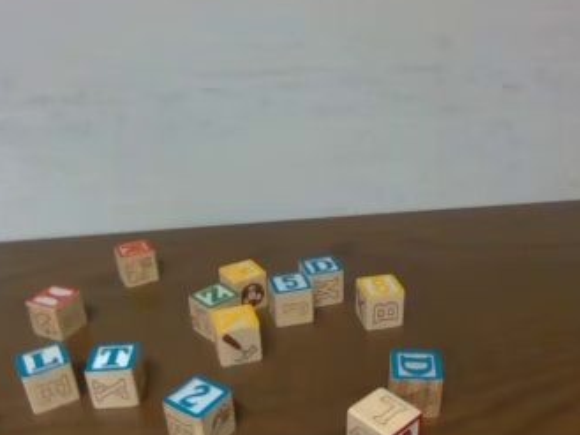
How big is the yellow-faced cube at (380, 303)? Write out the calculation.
Actual size: about 4.1 cm
Endpoints: (380, 275), (380, 328)
Apparent size = 328 - 275 = 53 px
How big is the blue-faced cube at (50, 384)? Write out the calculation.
Actual size: about 3.8 cm
Endpoints: (39, 350), (58, 405)
Apparent size = sqrt((58 - 39)^2 + (405 - 350)^2) = 58 px
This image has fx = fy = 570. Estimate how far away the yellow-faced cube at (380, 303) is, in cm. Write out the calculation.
Depth = focal length * actual size / apparent size = 570 * 4.1 / 53 = 44.1 cm
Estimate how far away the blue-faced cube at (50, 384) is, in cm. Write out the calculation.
Depth = focal length * actual size / apparent size = 570 * 3.8 / 58 = 37.3 cm
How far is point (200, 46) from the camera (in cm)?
53.2
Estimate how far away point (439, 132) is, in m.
0.601
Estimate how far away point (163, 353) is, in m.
0.422
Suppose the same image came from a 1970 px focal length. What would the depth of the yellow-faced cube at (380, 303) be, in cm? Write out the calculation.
Depth = focal length * actual size / apparent size = 1970 * 4.1 / 53 = 152.4 cm
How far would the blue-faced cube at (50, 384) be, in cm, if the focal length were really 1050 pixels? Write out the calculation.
Depth = focal length * actual size / apparent size = 1050 * 3.8 / 58 = 68.8 cm
